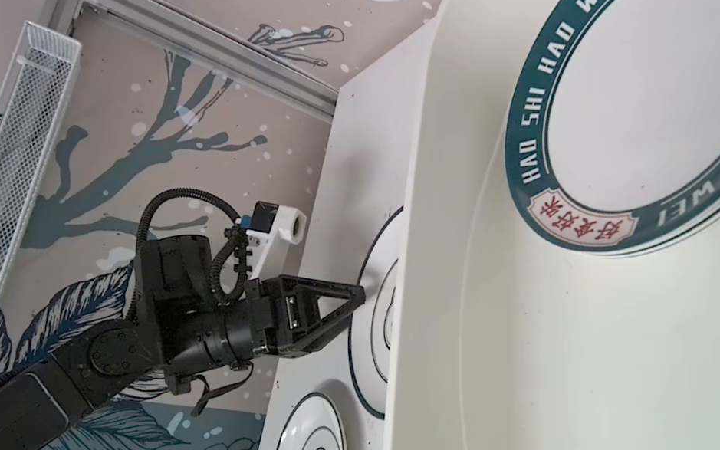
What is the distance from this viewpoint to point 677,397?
22.3 cm

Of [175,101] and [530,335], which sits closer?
[530,335]

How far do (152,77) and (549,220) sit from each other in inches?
24.72

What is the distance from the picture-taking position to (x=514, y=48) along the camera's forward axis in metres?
0.361

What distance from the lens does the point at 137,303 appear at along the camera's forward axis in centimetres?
50.9

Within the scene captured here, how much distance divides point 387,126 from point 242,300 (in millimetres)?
250

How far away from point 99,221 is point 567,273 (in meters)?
0.609

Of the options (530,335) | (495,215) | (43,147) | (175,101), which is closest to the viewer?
(530,335)

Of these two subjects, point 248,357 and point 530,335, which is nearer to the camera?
point 530,335

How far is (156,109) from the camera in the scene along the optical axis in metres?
0.748

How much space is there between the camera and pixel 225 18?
0.729 meters

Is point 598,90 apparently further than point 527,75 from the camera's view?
No

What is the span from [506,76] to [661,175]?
0.496ft

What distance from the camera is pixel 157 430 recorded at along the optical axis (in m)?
0.710

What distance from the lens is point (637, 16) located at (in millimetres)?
282

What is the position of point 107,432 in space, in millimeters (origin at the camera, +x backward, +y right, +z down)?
(-686, -315, 249)

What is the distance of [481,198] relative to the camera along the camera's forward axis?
34.3 cm

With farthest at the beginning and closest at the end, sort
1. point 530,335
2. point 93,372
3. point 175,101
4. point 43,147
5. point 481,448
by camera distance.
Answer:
point 175,101 → point 43,147 → point 93,372 → point 530,335 → point 481,448

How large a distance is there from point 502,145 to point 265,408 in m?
0.570

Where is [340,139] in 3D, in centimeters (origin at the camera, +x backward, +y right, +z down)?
(-73.5, -2.2, -10.9)

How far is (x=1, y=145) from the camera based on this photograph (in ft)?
2.056

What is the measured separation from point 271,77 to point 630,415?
676 millimetres

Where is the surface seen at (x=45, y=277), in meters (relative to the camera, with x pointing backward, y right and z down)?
(-0.677, -0.377, 0.063)
